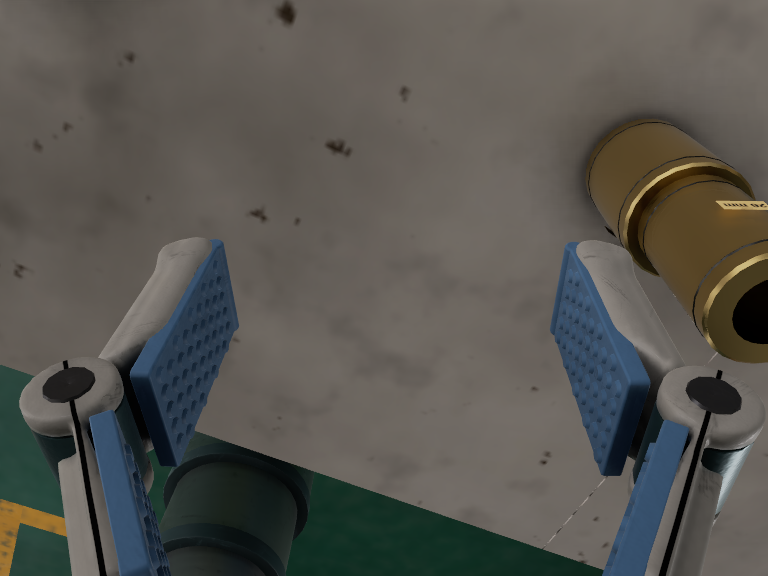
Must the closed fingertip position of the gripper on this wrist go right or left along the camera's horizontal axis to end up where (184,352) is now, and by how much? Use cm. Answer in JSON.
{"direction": "left", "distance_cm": 3.9}

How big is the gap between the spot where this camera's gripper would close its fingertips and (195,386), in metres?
0.04

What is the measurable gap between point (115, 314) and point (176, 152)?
117 millimetres

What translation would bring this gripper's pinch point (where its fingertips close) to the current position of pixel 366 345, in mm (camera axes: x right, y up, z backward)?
(-13, -32, -248)

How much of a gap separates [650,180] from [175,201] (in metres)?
0.24

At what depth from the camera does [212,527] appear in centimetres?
58.4

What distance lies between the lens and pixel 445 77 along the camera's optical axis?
303 mm

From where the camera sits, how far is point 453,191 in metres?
0.33

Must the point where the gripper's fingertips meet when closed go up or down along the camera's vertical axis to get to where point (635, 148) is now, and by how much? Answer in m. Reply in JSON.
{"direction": "up", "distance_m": 0.067}

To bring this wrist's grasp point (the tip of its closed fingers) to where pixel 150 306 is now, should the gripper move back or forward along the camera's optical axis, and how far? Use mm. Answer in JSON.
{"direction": "back", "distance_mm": 21}

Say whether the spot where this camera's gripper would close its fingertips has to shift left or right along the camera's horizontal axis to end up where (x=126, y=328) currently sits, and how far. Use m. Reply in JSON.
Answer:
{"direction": "left", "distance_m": 0.048}

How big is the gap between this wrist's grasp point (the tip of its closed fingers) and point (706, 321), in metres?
0.12

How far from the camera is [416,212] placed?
0.34m

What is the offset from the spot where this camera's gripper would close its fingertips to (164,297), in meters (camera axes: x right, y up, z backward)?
(-0.044, 0.002, 0.019)

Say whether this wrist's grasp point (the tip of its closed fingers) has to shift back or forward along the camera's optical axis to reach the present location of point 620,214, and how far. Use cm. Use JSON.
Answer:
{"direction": "forward", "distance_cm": 13.2}

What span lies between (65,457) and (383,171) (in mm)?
252

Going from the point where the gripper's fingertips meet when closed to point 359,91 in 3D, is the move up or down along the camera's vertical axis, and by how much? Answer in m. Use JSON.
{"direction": "up", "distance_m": 0.102}

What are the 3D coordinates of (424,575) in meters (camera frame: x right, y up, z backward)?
(0.115, -0.813, -1.748)

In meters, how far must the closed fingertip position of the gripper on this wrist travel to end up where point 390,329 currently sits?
0.24

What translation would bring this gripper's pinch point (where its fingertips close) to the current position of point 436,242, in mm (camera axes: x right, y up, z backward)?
(28, 29, -211)
